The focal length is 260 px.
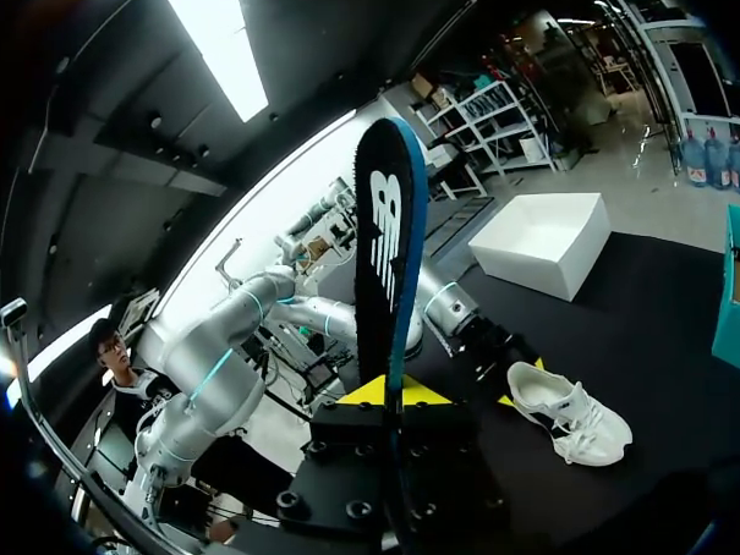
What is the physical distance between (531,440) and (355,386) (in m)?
0.658

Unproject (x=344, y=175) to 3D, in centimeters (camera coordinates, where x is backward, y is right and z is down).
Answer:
(-445.4, -49.8, -187.1)

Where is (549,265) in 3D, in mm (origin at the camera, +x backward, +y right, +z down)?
(-489, 414, -29)

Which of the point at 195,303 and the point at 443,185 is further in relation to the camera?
the point at 195,303

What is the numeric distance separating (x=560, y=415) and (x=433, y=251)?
1.124 metres

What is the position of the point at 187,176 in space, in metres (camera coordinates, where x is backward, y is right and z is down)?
(-2.564, -2.431, -1.317)

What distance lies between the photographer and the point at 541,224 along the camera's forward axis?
30.60 inches

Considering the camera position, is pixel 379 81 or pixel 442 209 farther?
pixel 379 81

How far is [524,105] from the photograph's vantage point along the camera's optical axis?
2304 mm

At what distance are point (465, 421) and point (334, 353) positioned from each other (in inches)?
49.93

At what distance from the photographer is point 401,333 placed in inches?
3.86

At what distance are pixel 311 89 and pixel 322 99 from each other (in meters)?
0.365

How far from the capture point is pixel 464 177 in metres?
3.643

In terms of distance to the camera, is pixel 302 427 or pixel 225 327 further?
pixel 302 427

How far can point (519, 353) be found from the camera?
0.414m

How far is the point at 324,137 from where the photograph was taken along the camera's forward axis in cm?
429.7

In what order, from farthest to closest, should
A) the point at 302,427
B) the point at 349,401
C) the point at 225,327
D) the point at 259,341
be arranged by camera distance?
the point at 302,427 > the point at 259,341 > the point at 225,327 > the point at 349,401

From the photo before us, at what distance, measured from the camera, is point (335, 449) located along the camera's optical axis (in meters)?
0.069

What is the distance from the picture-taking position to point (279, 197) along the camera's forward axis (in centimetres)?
436.0

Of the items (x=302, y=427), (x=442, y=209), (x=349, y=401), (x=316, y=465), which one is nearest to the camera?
(x=316, y=465)

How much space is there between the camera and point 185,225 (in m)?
4.101

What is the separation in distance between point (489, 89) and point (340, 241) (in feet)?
10.795

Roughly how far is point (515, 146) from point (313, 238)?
387.2 centimetres
